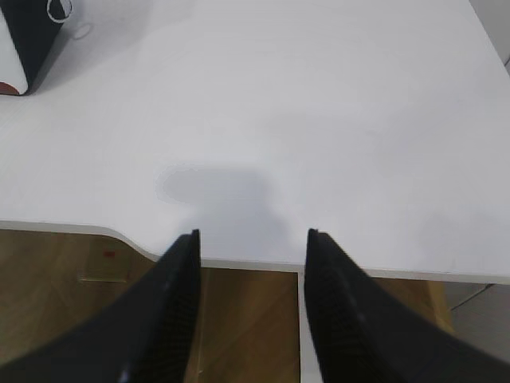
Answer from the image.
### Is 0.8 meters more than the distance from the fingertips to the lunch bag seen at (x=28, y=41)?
yes

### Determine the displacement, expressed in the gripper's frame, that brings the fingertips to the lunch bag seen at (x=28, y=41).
left by 0.213 meters, then up by 0.035 meters, then forward by 0.312 meters

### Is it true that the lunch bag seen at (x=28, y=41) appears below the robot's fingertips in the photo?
no

